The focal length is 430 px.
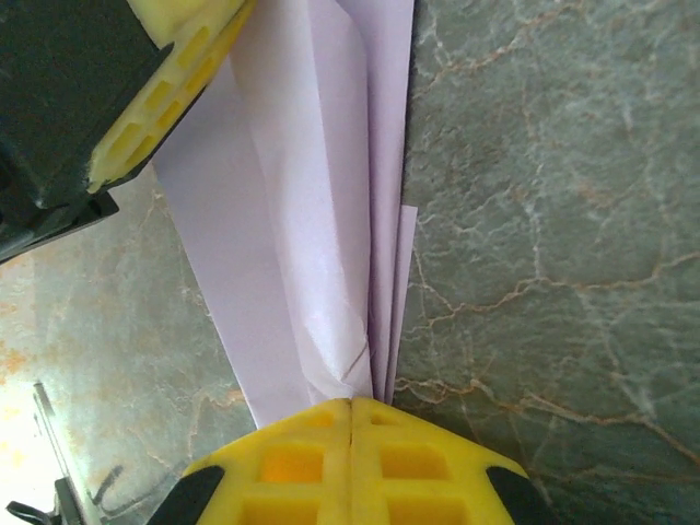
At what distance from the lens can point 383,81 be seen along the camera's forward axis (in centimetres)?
8.7

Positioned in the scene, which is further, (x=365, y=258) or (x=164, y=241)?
(x=164, y=241)

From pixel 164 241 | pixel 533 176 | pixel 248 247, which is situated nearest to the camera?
pixel 533 176

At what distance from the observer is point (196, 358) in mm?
169

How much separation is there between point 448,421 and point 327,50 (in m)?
0.079

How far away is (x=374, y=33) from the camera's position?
88 mm

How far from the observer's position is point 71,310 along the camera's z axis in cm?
35.8

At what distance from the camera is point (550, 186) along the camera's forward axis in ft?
0.215

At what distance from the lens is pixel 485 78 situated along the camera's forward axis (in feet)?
0.239

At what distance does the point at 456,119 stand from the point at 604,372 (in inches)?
1.89

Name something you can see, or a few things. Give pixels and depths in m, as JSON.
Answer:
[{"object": "stacked lilac folds", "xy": [317, 219], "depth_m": 0.095}]

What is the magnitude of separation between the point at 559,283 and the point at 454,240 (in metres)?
0.020

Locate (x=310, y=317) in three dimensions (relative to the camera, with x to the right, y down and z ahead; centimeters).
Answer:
(-1.1, 1.4, 10.3)

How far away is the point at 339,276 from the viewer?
0.301 ft

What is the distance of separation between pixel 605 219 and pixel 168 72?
0.081 meters

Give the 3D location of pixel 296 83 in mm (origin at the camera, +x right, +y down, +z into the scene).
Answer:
(-13, -39, 96)

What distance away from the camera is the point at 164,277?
0.626 feet

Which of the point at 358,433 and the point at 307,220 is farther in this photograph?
the point at 307,220
